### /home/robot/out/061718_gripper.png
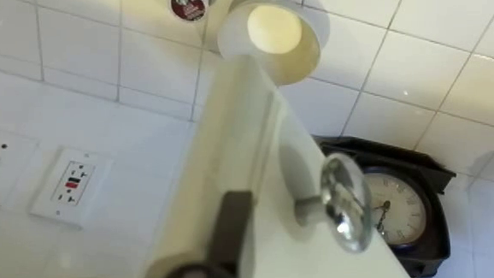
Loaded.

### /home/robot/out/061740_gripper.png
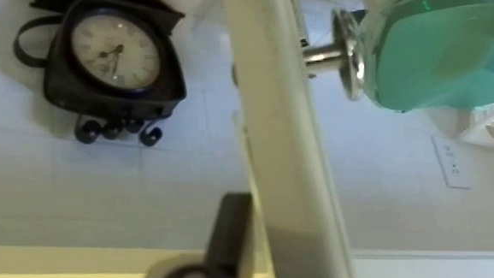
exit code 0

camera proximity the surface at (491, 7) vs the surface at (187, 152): surface at (491, 7)
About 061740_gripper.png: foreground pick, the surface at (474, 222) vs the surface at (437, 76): surface at (437, 76)
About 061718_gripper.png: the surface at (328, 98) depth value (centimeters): 86.9
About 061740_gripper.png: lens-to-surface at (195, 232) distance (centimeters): 83.5
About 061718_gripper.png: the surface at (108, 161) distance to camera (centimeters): 87.8
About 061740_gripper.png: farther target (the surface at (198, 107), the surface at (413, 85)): surface at (198, 107)
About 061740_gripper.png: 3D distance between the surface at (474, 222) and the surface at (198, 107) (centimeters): 59.4
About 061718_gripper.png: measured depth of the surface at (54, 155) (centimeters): 87.0
